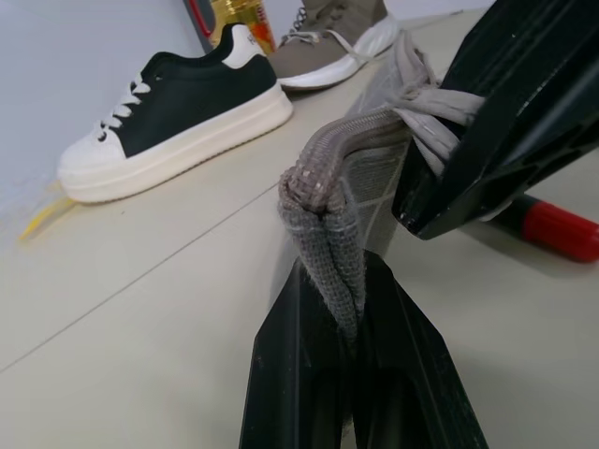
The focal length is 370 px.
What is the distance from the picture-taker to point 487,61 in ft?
0.225

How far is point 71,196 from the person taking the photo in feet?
1.267

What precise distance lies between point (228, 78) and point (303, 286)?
34.5cm

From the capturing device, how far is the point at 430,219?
71 millimetres

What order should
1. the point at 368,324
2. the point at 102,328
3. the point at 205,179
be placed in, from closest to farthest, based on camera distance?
1. the point at 368,324
2. the point at 102,328
3. the point at 205,179

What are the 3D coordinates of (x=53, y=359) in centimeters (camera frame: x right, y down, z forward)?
(-13.7, 7.5, 20.6)

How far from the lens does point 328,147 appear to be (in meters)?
0.066

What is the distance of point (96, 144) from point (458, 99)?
0.379 meters

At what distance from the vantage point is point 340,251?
61 millimetres

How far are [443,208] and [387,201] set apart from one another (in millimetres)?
24

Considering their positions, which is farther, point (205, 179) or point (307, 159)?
point (205, 179)

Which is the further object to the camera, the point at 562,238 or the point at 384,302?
the point at 562,238

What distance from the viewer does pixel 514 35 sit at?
0.066m

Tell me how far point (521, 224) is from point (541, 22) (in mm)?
129

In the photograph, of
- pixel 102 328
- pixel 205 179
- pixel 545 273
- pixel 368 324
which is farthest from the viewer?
pixel 205 179

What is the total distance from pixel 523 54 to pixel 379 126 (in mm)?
27

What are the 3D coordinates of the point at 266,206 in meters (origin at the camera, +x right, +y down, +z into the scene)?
(-0.023, -0.015, 0.272)

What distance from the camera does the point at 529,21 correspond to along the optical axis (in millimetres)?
64

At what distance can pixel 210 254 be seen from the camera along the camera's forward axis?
0.794 ft

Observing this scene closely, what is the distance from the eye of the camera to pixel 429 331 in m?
0.062

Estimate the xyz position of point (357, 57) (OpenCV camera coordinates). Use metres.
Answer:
(0.077, -0.218, 0.472)

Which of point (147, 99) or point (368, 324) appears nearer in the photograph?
point (368, 324)

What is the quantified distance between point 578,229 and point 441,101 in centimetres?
12.3
